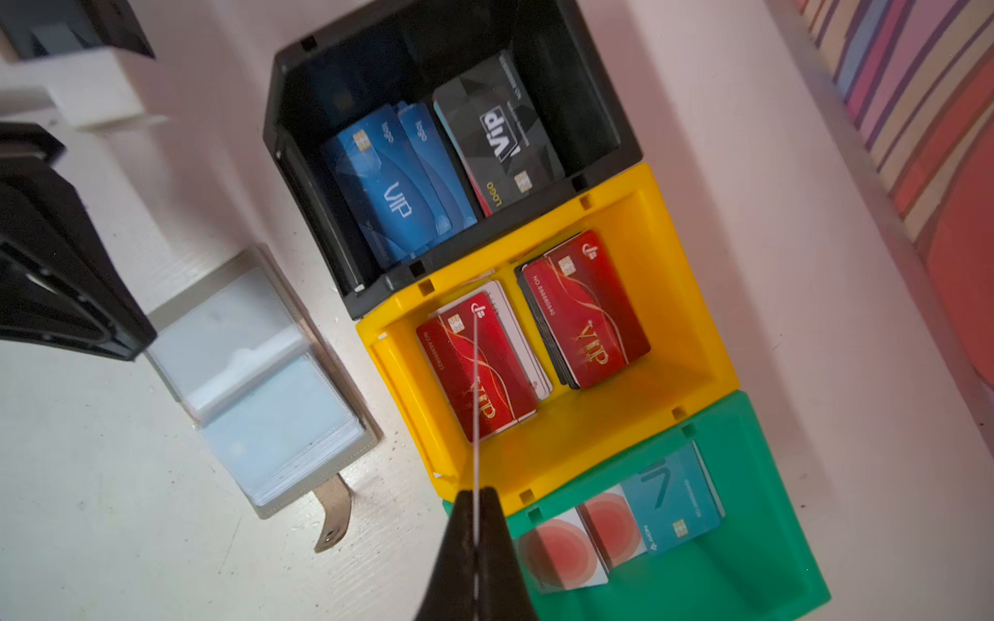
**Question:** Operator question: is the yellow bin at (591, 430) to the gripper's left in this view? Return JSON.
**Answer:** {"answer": false}

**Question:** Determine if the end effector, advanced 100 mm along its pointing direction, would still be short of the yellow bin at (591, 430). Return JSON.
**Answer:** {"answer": false}

